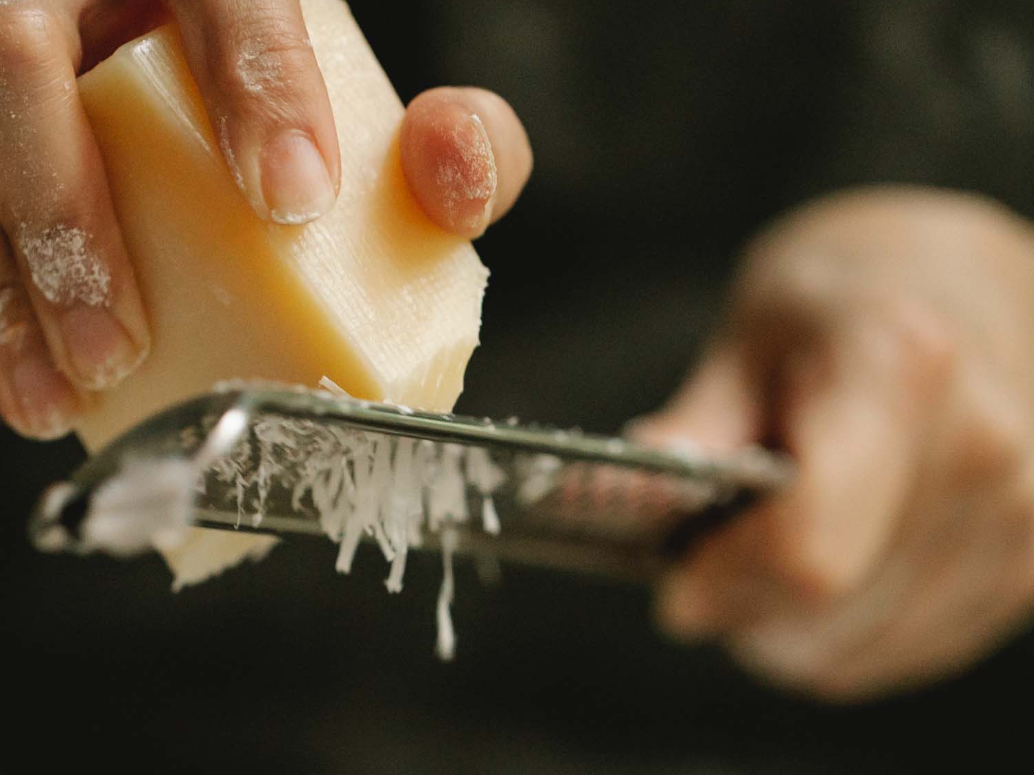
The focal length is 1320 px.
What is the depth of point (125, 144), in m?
0.223
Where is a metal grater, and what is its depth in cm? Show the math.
Position in the image: (406, 468)
Endpoints: (51, 489), (777, 489)
Span in pixels = 777 - 51 = 726 px
True span ≈ 13.0 cm
Depth = focal length × true span / span in pixels = 1320 × 13.0 / 726 = 23.6 cm
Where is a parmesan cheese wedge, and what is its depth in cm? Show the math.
Position in the image: (275, 273)
Endpoints: (169, 30), (354, 395)
Span in pixels = √((354 - 169)² + (395 - 30)²) = 409 px
True span ≈ 7.1 cm
Depth = focal length × true span / span in pixels = 1320 × 7.1 / 409 = 22.9 cm
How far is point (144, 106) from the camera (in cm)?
21.9
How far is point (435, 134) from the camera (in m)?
0.231
